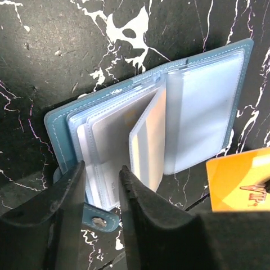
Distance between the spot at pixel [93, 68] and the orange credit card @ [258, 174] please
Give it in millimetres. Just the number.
106
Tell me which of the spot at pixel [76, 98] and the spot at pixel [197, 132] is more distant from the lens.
spot at pixel [197, 132]
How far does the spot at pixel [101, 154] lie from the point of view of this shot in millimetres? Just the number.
149
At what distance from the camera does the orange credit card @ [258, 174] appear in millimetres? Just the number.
139
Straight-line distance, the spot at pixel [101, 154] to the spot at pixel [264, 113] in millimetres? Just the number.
235
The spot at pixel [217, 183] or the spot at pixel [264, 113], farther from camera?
spot at pixel [264, 113]
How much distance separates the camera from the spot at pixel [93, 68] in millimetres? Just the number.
132
